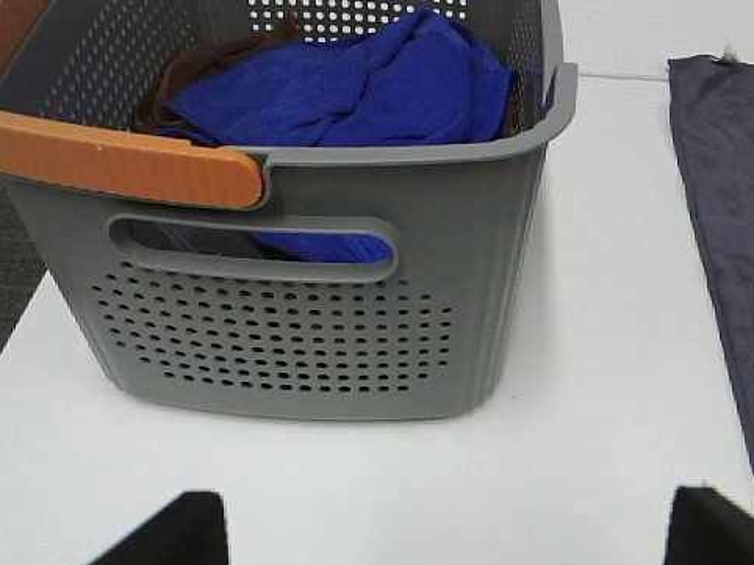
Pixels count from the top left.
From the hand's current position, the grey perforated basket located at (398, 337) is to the left.
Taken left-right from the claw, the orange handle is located 4.5 in left.
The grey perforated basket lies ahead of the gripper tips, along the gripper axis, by 9.9 in.
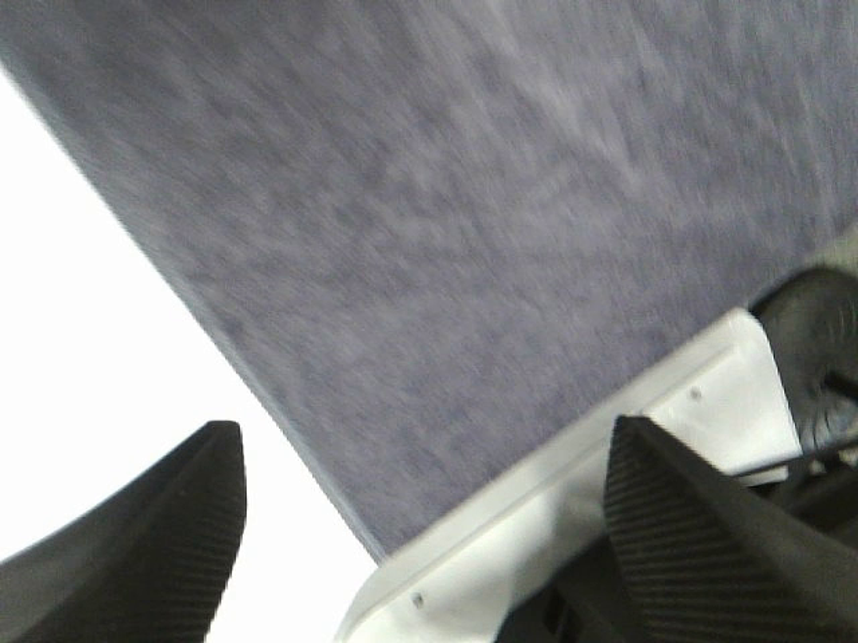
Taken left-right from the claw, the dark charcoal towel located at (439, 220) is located 0.3 in right.
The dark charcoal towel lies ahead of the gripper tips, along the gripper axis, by 5.9 in.
